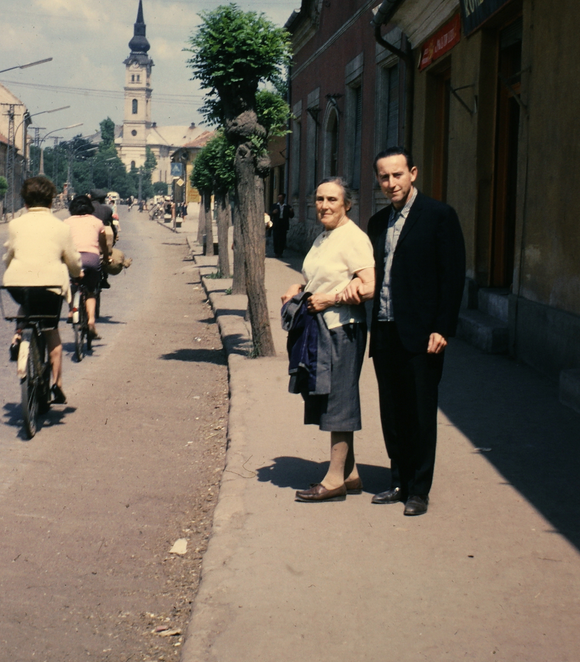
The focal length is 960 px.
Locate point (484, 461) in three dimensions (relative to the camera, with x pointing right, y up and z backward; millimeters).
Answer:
(1142, -760, -5696)

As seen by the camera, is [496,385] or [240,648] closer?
[240,648]

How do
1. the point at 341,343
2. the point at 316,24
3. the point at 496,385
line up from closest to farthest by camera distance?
the point at 341,343, the point at 496,385, the point at 316,24

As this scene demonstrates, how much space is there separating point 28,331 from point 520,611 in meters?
4.15

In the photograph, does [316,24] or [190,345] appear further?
[316,24]

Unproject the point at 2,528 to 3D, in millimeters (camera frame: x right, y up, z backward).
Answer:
(-1415, -969, -4776)

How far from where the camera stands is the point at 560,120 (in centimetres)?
810

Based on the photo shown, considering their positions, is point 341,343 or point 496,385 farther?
point 496,385

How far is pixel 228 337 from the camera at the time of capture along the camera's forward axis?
11.1m

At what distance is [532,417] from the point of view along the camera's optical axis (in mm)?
6786

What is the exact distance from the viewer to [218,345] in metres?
11.7

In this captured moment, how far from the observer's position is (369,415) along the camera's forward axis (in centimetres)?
716

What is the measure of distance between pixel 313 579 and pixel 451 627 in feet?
2.17

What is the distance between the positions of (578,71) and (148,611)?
18.9ft

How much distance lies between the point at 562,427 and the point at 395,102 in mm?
11239

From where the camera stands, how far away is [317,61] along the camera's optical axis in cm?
2453

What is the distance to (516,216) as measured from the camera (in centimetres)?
976

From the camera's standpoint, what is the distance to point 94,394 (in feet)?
27.0

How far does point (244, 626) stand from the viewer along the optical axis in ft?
11.3

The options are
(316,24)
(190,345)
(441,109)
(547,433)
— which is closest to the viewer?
(547,433)

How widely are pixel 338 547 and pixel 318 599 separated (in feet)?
1.98

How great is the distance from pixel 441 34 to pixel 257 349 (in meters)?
5.64

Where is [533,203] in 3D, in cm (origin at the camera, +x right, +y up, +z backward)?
(229, 119, -900)
